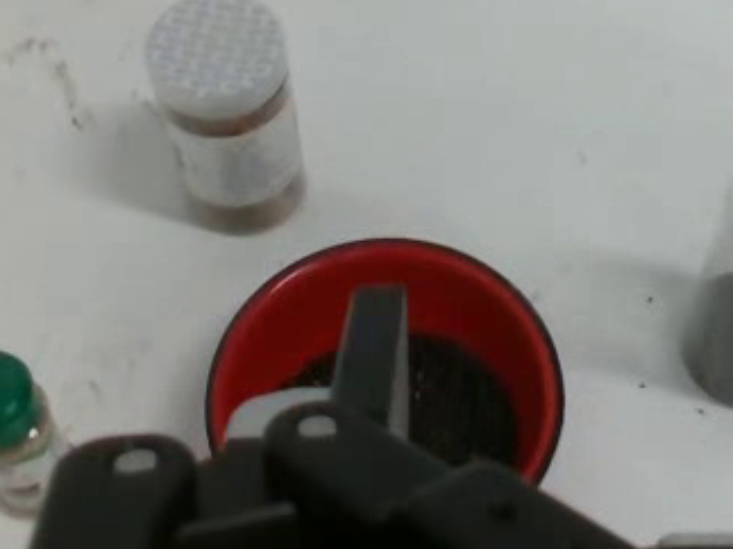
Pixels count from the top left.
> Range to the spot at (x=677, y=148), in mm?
roughly 740 millimeters
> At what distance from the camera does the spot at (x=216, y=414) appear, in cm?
roughly 61.1 centimeters
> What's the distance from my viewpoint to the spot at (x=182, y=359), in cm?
roughly 69.2 centimeters
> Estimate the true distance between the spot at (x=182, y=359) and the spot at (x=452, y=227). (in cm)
roughly 15.3 centimeters
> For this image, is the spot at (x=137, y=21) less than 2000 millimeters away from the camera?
yes
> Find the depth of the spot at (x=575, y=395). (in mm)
roughly 672 millimeters
